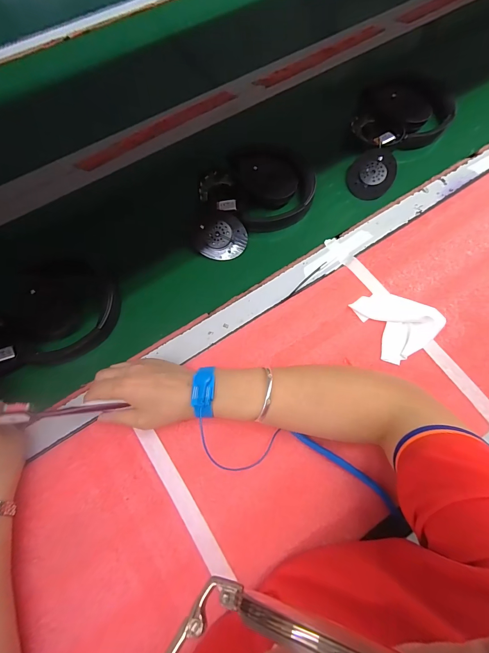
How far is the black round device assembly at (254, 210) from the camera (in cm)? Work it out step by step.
Edges: (193, 244), (314, 172)
Real size ~ 21.5 cm
Apparent size = sqrt((314 - 193)**2 + (244 - 172)**2) = 141 px
Focal length ~ 300 px
Depth = focal length * real size / apparent size = 300 * 21.5 / 141 = 45.7 cm
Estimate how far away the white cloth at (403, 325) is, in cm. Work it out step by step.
Edges: (362, 296), (404, 360)
Real size ~ 10.0 cm
Apparent size = sqrt((404 - 362)**2 + (360 - 296)**2) = 77 px
Depth = focal length * real size / apparent size = 300 * 10.0 / 77 = 39.0 cm
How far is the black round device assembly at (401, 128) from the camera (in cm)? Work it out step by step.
Edges: (443, 86), (346, 186)
Real size ~ 23.0 cm
Apparent size = sqrt((443 - 346)**2 + (186 - 86)**2) = 139 px
Depth = focal length * real size / apparent size = 300 * 23.0 / 139 = 49.6 cm
